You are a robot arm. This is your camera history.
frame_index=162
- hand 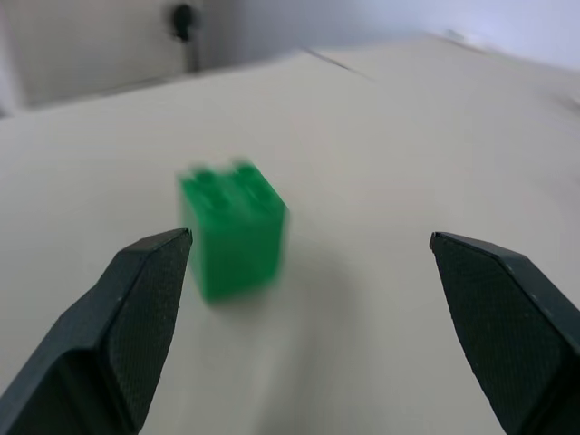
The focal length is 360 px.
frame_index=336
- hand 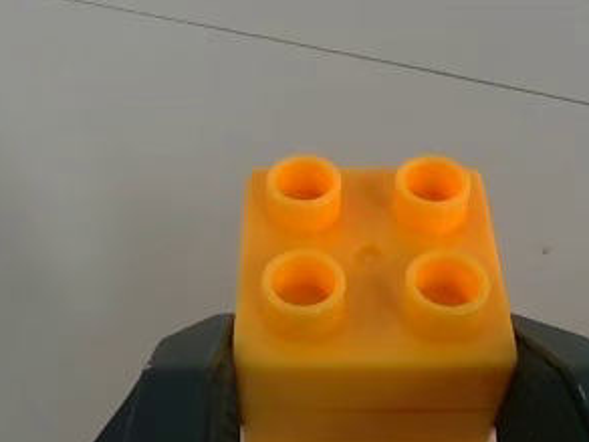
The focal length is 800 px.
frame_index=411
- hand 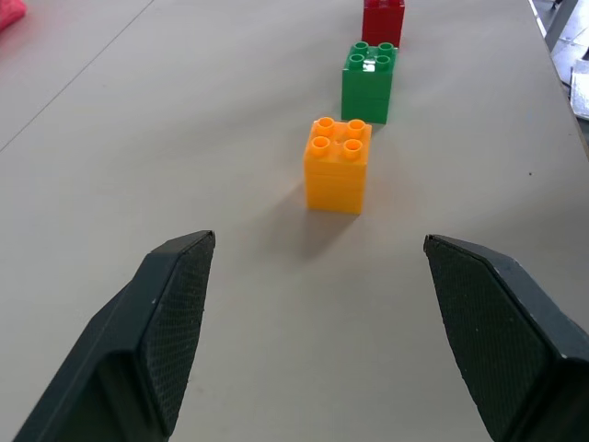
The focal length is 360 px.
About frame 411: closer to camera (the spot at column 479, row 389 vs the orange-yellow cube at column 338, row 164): the spot at column 479, row 389
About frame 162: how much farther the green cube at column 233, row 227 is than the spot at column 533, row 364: 6.3 centimetres
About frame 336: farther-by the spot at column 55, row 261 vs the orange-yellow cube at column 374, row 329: 5.4 centimetres
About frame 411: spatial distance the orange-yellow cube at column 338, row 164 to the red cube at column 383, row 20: 18.0 centimetres
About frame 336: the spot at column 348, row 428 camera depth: 9.4 centimetres
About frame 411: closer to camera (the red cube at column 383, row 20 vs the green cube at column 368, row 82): the green cube
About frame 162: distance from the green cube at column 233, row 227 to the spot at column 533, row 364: 9.2 centimetres
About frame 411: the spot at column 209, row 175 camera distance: 22.9 centimetres
